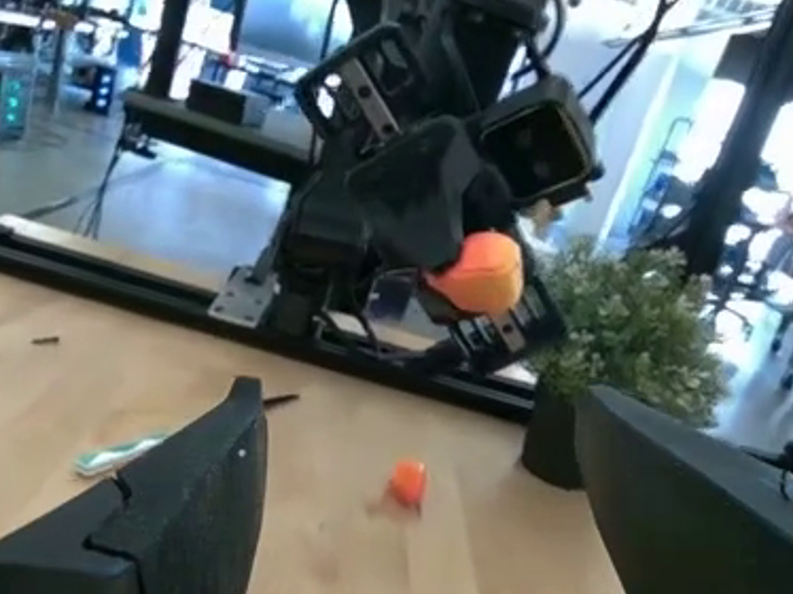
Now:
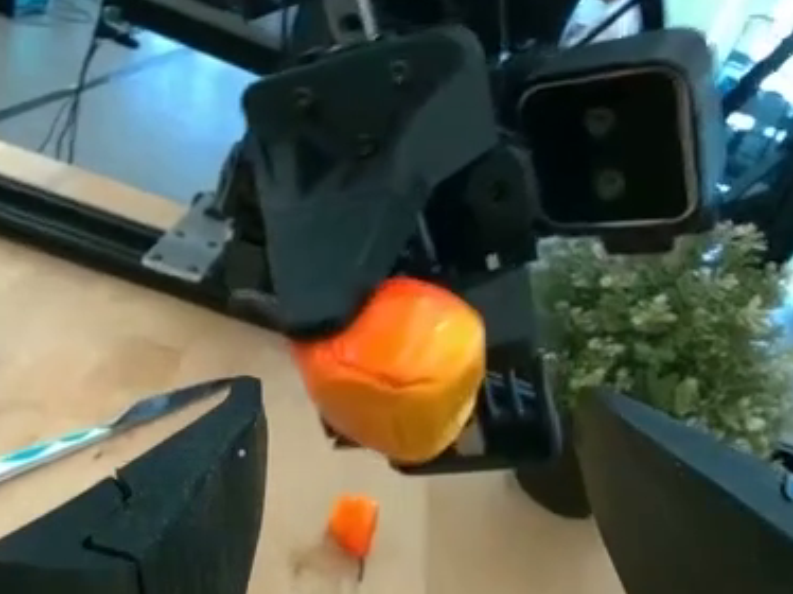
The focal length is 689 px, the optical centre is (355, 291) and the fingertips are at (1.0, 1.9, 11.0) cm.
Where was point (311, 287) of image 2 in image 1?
[435, 249]
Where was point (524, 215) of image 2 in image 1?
[504, 200]
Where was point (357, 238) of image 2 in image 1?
[445, 224]
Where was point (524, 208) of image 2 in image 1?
[503, 196]
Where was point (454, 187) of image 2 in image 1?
[468, 194]
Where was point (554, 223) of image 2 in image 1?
[519, 200]
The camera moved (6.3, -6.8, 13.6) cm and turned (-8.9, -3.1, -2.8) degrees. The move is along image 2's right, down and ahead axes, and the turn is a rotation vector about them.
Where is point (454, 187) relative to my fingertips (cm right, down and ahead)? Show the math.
Match in image 1: (468, 194)
Lens distortion: small
Corrected for the turn = (468, 194) rotated by (8.9, 3.1, 2.8) degrees = (519, 87)
Shift in y = 87 - 187 = -100 px
Pixels from centre = 87 - 291 = -204 px
Depth = (focal length * move down - pixels from centre * move ahead) / shift = (689 * (-6.8) - (-204) * 13.6) / (-100) = (-4685.2 - (-2774.4)) / (-100) = -1910.8 / (-100) = 19.1 cm
Right of the camera = (x - centre x) * depth / focal length = (454 - 355) * 19.1 / 689 = 2.7 cm
Down from the camera = (y - centre y) * depth / focal length = (187 - 291) * 19.1 / 689 = -2.9 cm
Offset = (right, down, depth) - fingertips = (2.7, -2.9, 19.1) - (1.0, 1.9, 11.0) = (1.7, -4.8, 8.1) cm
Between the fingers? no
